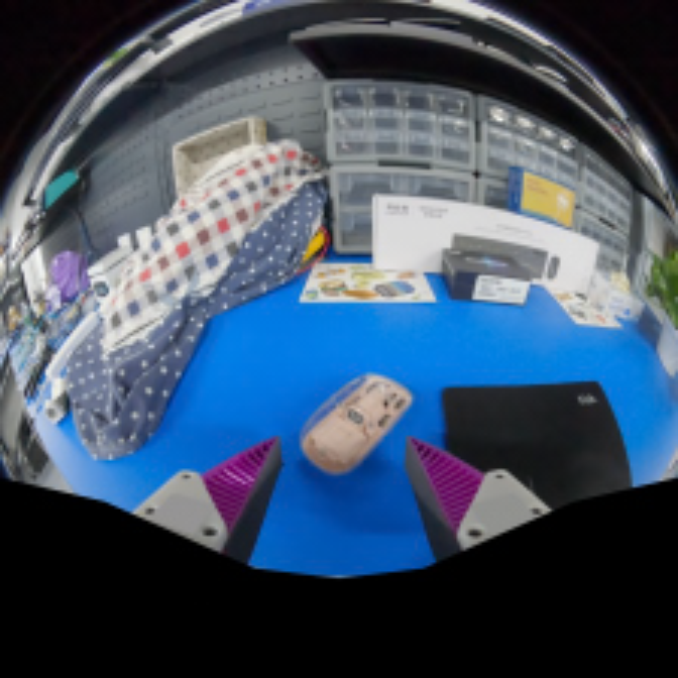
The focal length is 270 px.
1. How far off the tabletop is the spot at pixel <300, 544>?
0 cm
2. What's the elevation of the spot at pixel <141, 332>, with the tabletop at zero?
4 cm
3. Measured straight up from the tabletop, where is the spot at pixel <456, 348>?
0 cm
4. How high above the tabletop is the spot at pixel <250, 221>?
13 cm
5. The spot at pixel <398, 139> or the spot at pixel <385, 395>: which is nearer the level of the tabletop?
The spot at pixel <385, 395>
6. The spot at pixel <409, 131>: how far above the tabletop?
28 cm
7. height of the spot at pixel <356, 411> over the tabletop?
2 cm
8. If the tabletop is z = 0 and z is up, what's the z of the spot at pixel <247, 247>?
9 cm
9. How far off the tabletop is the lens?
21 cm
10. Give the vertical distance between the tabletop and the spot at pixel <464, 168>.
21 cm
